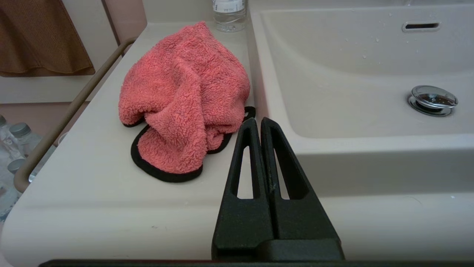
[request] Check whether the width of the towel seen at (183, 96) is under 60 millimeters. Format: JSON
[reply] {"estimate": false}
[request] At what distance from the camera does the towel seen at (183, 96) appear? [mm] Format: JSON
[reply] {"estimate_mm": 212}
